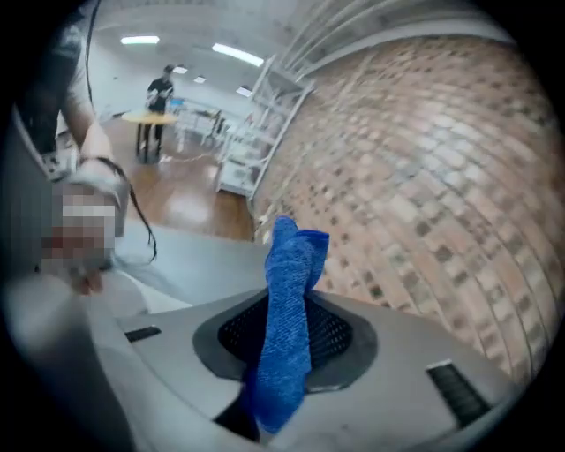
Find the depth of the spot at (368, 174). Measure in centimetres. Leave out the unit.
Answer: 50.7
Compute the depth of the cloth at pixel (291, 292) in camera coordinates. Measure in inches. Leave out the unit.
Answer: 3.6
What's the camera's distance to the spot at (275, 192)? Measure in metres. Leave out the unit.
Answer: 1.409
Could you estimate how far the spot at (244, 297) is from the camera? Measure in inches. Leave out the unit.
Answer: 3.2
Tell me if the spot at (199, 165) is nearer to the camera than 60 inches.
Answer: No
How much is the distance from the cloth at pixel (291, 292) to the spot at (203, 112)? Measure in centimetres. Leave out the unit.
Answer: 472.5
